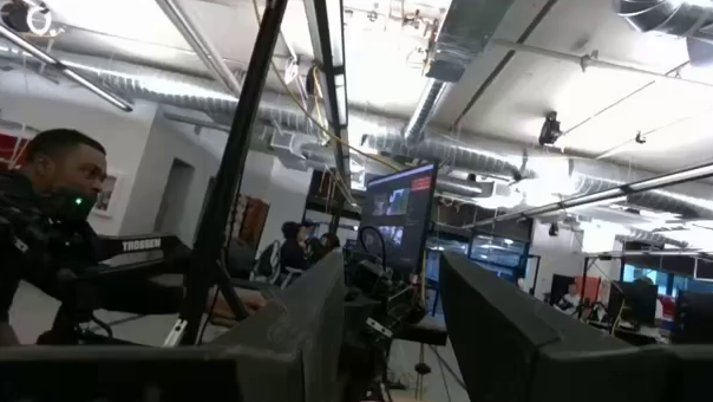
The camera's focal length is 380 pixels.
Query: What's the camera depth reading for the spot at pixel [197, 30]? Use m.
Result: about 3.6 m
Query: How much farther than the spot at pixel [104, 18] is the spot at pixel [599, 259] from the camera? Use m.
Result: about 1.3 m
Query: Could you estimate how far the spot at pixel [355, 324] is from the camera? Use m.
Result: about 0.6 m
Query: camera to the spot at pixel [511, 290] longer than camera to the spot at pixel [617, 221]? Return a boolean.
Result: false
Query: What is the distance between the camera and the spot at pixel [157, 120]? Use m.
Result: about 5.3 m
